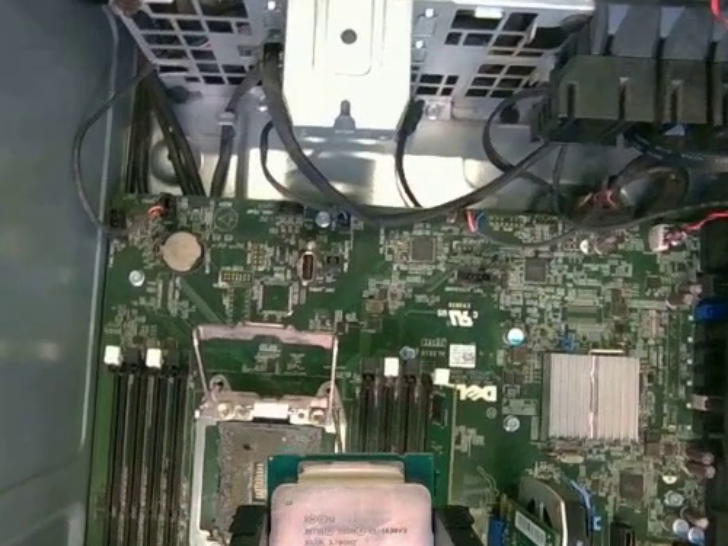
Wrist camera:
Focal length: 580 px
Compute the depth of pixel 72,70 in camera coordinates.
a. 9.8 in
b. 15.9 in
a.
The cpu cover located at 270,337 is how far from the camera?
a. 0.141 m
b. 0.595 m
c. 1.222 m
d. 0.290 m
d.
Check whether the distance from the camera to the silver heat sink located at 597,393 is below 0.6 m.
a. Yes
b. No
a.
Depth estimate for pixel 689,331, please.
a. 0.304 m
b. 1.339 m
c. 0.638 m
a.
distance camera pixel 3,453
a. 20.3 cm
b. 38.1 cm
a.
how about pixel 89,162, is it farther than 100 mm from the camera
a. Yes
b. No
a.
